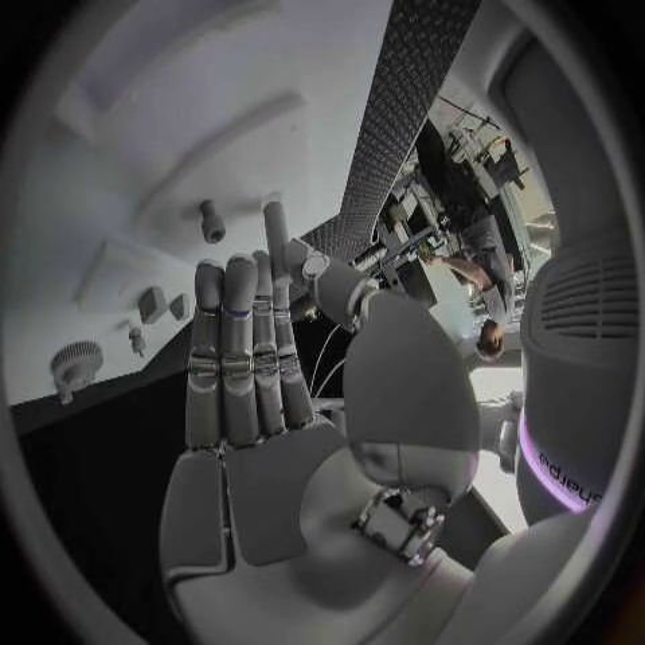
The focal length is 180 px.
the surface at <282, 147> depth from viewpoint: 9.0 cm
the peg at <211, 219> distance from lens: 8.5 cm
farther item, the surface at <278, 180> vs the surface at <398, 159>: The surface at <398, 159>
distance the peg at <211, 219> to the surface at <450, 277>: 346.1 cm
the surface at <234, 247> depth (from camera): 15.2 cm
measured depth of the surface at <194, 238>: 10.6 cm
